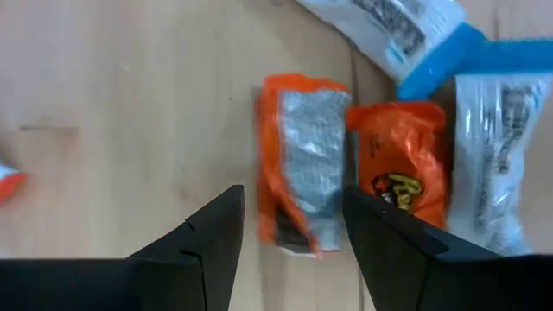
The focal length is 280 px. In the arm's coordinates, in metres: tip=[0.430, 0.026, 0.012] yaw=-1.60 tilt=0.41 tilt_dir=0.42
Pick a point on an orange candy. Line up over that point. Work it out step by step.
Orange candy: at (298, 163)
Spot straight below the gripper: (302, 202)
Offset right in the picture ≈ -0.001 m
Offset up in the picture ≈ 0.015 m
Picture right, in the arm's axes = (cos(yaw), sin(yaw)) = (cos(-1.60), sin(-1.60)) = (-0.029, -1.000)
Picture up, in the arm's axes = (-sin(yaw), cos(yaw)) = (1.000, -0.029)
Move = offset right · picture right + offset up · picture up = -0.001 · (-0.029, -1.000) + 0.015 · (1.000, -0.029) = (0.015, 0.001) m
New position = tip + move = (0.430, 0.026) + (0.015, 0.001) = (0.445, 0.027) m
Length of the move = √(0.015² + 0.001²) = 0.015 m
Lined up to begin with (within 0.02 m)? 0.015 < 0.02, so yes
